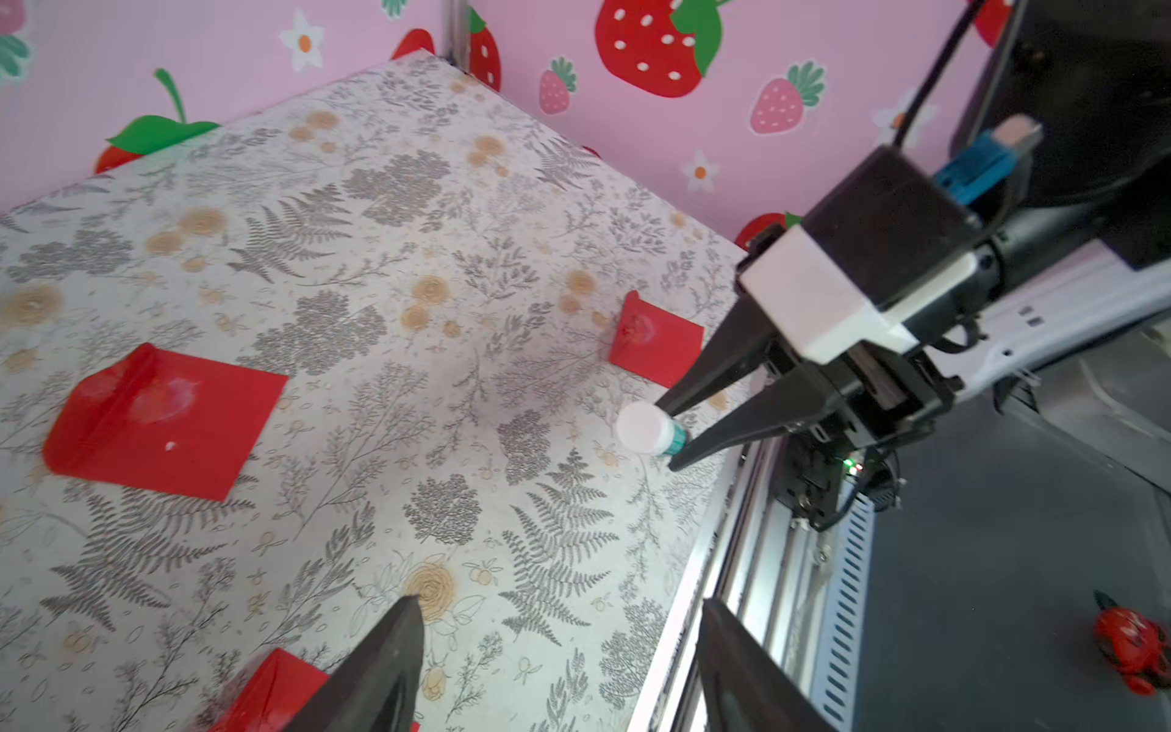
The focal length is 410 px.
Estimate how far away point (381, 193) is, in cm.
50.4
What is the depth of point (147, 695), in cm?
25.5
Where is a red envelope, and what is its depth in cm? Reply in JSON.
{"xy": [160, 423], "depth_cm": 32.5}
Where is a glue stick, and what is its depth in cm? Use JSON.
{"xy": [648, 430], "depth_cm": 17.9}
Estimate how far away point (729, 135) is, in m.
0.609
